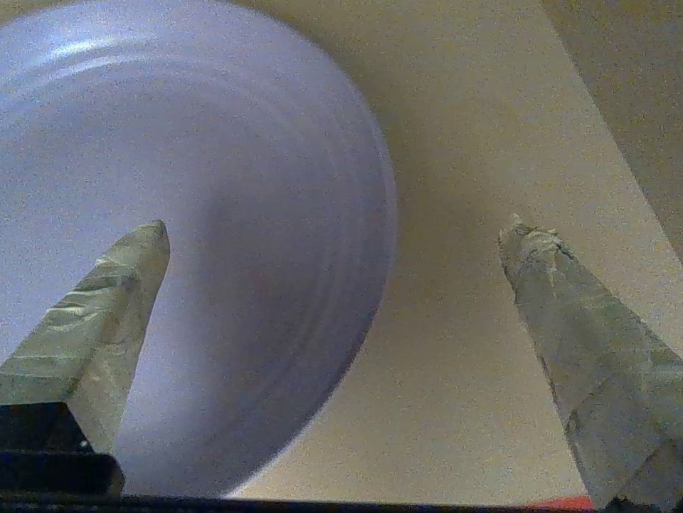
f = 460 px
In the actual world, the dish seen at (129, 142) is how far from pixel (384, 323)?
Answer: 12.9 centimetres
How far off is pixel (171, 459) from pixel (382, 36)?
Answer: 19.4 centimetres
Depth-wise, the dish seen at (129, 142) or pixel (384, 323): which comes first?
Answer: pixel (384, 323)
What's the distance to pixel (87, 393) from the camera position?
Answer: 7.6 centimetres
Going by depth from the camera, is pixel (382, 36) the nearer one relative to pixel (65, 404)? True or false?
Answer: false
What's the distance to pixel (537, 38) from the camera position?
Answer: 20.6 centimetres
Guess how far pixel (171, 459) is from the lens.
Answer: 13.2 centimetres
